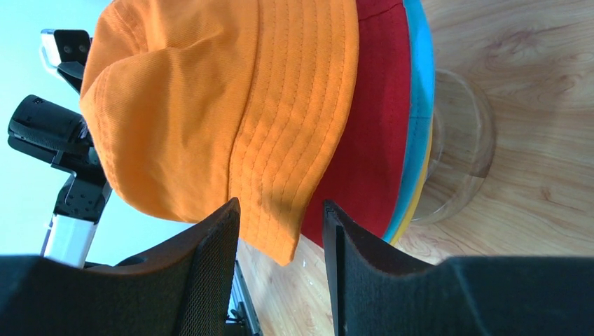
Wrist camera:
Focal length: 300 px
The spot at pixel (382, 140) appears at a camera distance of 0.162 m.
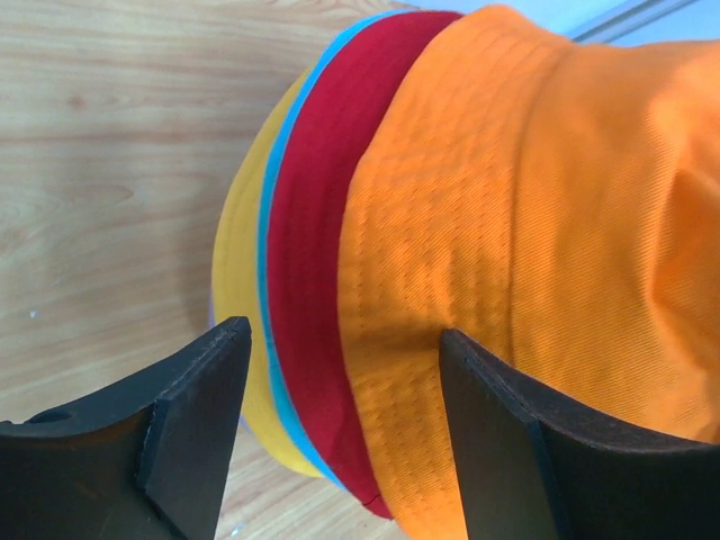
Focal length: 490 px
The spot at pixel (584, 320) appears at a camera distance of 0.128 m.
